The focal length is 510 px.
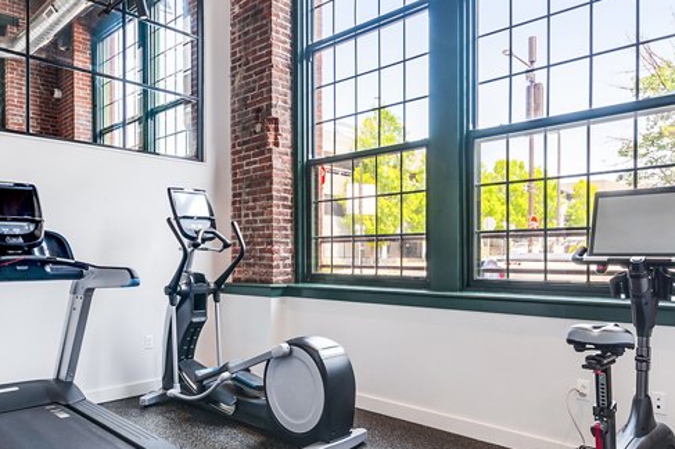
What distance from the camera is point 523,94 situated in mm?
3617

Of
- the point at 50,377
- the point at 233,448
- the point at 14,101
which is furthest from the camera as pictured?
the point at 14,101

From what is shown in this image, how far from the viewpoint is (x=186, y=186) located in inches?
196

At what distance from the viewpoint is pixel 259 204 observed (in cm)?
494

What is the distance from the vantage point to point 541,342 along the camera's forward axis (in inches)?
126

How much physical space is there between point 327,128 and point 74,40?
3059mm

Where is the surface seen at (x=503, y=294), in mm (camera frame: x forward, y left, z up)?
(3480, -1132, -480)

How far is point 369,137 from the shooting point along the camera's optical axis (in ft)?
14.9

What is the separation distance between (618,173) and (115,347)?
411 centimetres

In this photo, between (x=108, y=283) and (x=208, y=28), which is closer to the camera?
(x=108, y=283)

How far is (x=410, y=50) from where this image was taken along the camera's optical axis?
426cm

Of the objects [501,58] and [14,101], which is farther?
[14,101]

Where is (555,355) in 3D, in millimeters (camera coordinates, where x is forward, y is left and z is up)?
(3132, -1337, -808)

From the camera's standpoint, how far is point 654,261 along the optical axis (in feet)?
7.38

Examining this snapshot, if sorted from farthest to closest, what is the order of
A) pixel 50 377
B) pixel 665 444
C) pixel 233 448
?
pixel 50 377
pixel 233 448
pixel 665 444

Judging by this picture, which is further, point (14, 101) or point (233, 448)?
point (14, 101)

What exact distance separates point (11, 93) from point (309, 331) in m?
3.64

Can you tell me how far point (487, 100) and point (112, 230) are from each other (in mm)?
3263

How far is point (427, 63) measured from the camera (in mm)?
4098

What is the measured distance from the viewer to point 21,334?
388 cm

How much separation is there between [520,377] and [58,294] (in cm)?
358

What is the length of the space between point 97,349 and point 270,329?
4.92ft

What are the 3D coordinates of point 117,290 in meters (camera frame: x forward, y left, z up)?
(4.40, 1.94, -0.58)
